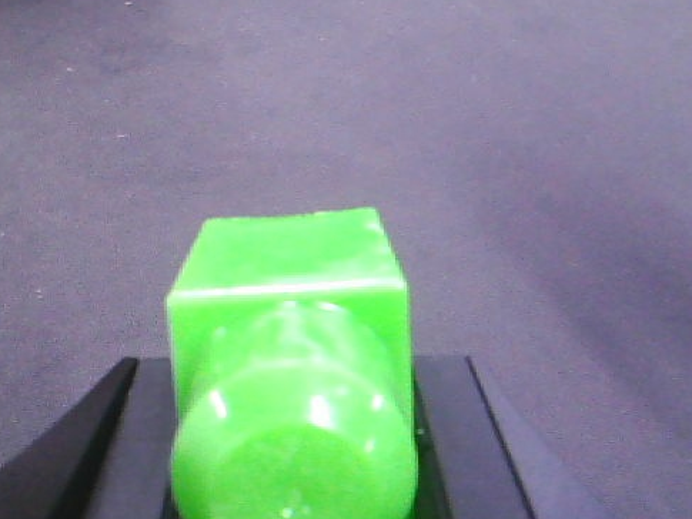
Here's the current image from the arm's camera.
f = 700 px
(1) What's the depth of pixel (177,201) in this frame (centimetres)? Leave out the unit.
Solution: 61.5
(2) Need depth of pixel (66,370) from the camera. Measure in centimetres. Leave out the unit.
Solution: 50.2
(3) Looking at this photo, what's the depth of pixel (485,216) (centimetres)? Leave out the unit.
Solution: 63.1
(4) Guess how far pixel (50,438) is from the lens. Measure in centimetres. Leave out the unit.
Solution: 9.1
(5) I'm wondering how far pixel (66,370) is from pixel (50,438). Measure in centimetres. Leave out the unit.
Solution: 44.6
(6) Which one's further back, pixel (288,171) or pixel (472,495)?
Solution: pixel (288,171)
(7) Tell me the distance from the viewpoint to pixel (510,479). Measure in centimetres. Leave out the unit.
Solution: 8.5
